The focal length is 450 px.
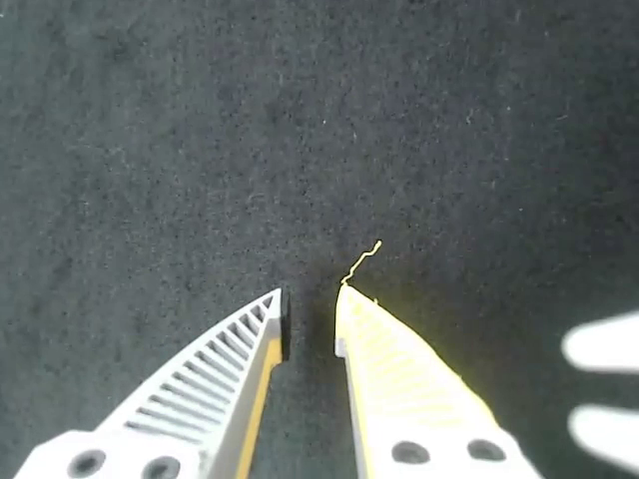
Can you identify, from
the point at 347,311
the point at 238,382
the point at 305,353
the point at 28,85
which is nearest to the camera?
the point at 238,382

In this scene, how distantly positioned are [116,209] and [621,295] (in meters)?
0.15

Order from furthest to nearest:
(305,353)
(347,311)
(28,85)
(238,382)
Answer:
(28,85)
(305,353)
(347,311)
(238,382)

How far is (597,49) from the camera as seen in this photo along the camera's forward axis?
125mm

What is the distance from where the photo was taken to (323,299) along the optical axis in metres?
0.14

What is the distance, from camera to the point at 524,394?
4.91 inches

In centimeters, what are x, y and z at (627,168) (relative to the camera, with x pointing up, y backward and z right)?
(1.8, -12.2, 8.6)

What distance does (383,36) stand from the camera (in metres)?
0.14

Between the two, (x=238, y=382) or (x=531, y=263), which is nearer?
(x=238, y=382)

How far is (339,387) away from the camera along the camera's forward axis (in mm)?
134

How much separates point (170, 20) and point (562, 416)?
0.17m

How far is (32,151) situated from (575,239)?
173 mm

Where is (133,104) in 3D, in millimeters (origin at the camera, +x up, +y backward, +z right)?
(43, -150, -58)

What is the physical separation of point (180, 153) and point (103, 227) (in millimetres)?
36

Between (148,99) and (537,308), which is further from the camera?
(148,99)

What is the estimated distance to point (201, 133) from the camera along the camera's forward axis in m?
0.14

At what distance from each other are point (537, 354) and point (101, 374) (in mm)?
132

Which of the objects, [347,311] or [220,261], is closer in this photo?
[347,311]

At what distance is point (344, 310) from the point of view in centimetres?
11.5

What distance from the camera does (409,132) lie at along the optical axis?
0.13m

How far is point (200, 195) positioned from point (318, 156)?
40 mm

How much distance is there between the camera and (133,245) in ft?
0.49

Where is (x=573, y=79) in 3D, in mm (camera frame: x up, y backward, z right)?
(43, -126, 73)
